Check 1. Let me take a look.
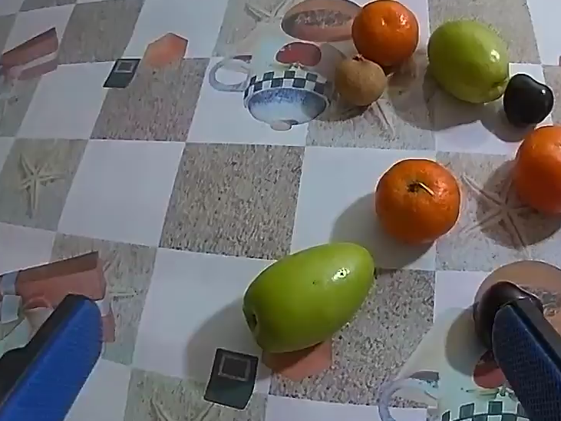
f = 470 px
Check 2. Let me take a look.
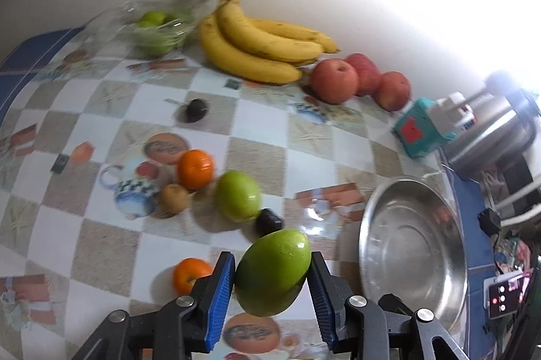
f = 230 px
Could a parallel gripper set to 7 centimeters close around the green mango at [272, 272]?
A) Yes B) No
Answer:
A
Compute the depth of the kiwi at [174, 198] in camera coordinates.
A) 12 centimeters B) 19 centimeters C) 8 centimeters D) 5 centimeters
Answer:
B
